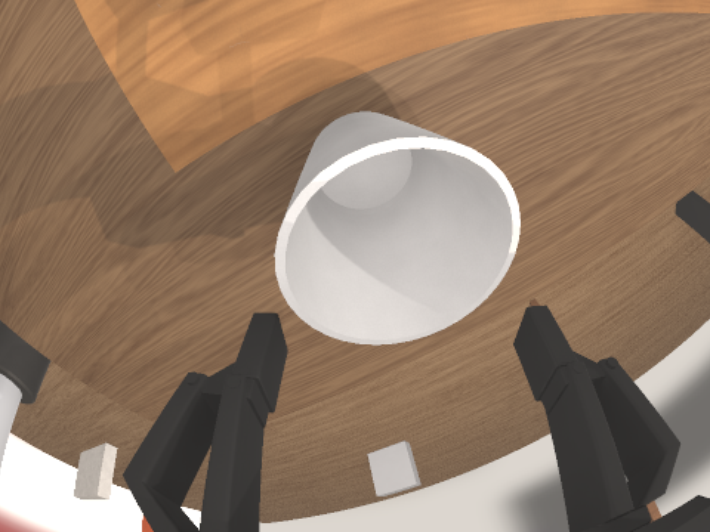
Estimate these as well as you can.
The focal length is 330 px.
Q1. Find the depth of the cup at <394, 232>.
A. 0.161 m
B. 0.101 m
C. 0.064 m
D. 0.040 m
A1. A

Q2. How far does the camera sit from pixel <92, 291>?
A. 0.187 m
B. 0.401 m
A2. A

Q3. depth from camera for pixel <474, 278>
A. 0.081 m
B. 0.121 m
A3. B

